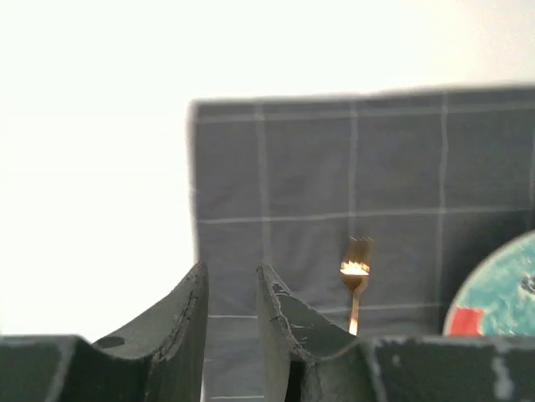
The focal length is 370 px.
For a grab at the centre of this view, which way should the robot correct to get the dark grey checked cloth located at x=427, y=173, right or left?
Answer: right
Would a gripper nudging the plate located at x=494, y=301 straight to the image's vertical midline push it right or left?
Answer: left
